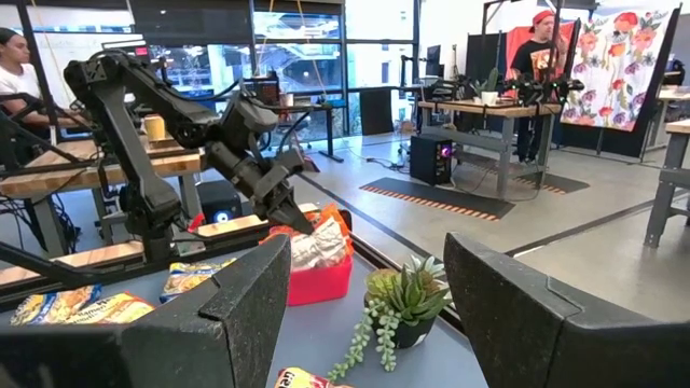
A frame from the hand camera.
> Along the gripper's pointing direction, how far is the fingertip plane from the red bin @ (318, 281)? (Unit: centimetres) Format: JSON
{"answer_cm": 35}
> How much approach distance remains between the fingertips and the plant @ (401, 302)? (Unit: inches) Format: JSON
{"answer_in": 10}
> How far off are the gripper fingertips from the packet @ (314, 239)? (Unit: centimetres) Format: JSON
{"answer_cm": 41}
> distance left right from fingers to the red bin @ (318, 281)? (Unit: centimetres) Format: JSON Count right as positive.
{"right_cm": -4}
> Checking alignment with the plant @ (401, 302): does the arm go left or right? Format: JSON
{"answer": "right"}
